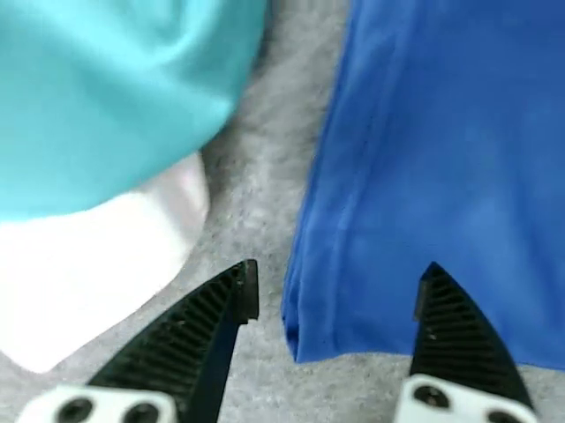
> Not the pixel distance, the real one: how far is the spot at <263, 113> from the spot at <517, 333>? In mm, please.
It's about 160 mm.
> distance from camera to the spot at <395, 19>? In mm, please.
I'd say 119 mm.
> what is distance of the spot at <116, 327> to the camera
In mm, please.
Its depth is about 186 mm.
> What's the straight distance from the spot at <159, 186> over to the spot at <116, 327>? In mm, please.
Approximately 97 mm.
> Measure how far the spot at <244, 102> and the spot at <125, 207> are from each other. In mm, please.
Estimated: 50 mm.
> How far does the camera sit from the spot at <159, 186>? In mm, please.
I'd estimate 122 mm.
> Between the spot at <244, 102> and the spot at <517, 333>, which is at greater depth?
Farther: the spot at <517, 333>
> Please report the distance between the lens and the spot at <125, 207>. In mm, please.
123 mm.
